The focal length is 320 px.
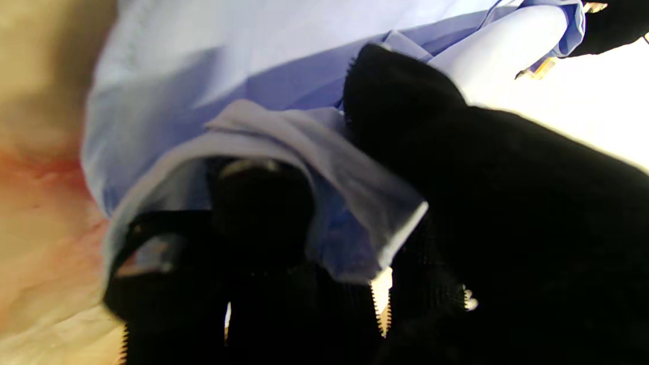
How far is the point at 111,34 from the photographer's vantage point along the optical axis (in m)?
0.077

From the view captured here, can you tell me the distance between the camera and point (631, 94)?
105.3 cm

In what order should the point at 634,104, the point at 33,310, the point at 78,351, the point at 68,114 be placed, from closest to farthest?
the point at 68,114 → the point at 33,310 → the point at 78,351 → the point at 634,104

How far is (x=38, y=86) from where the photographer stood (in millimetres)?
74

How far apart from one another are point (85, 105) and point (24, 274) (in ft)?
0.220

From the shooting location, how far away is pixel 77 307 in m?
0.143

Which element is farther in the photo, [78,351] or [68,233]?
[78,351]

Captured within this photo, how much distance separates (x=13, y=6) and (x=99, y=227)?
8.1 centimetres

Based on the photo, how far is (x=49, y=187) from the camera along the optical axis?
0.093 meters

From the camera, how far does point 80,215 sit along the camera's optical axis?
0.356 feet

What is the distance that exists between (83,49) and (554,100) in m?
1.377

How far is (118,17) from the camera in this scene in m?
0.076

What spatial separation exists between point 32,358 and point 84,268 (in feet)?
0.191

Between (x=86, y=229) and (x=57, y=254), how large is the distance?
0.013 meters

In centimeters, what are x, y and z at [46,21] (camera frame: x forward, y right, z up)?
(6.7, -5.9, 3.4)

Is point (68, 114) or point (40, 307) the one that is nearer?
point (68, 114)

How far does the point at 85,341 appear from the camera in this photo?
168 millimetres

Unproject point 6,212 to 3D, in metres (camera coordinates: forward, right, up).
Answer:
(0.088, -0.089, -0.008)

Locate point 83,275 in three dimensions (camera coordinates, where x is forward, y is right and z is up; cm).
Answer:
(13.1, -9.9, -3.9)

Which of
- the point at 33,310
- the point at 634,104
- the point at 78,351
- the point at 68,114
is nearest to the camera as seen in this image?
the point at 68,114

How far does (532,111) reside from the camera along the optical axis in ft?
3.711

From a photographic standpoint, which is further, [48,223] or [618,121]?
[618,121]

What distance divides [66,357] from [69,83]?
0.160 metres
